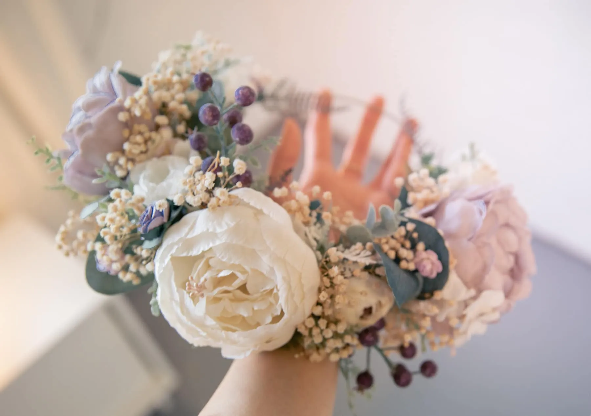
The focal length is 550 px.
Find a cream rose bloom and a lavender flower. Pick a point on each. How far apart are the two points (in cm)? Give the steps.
Cream rose bloom: pixel (236, 276), depth ≈ 25.0 cm
Lavender flower: pixel (94, 129), depth ≈ 26.8 cm
Offset in the image plane ≈ 9.9 cm
Depth offset = 26.8 − 25.0 = 1.8 cm
Straight-line distance = √(offset in the image plane² + depth offset²) = √(9.9² + 1.8²) = 10.1 cm
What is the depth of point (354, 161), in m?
0.396
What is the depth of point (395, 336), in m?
0.304
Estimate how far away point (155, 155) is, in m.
0.285
